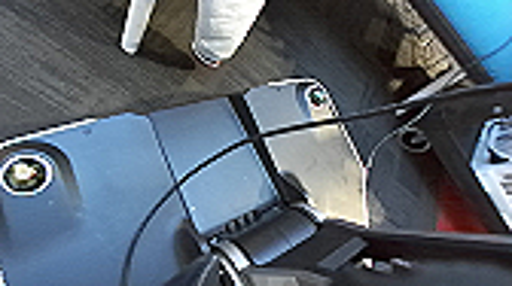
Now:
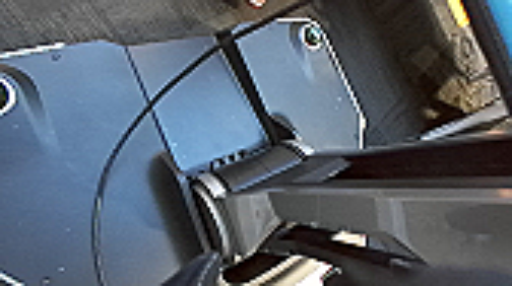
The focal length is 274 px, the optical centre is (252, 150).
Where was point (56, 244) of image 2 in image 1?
out of view
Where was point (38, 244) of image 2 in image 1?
out of view
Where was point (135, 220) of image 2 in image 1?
out of view
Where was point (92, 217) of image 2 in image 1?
out of view
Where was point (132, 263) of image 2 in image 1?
out of view
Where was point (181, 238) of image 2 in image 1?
out of view
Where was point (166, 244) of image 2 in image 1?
out of view
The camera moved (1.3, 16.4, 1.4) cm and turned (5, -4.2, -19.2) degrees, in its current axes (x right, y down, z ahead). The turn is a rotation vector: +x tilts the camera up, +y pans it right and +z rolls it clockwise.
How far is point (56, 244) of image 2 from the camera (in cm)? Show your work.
In image 1: out of view, so can't triangulate
Depth by eye ≈ 31.4 cm
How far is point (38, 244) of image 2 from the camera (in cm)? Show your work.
In image 1: out of view, so can't triangulate
Depth by eye ≈ 30.7 cm
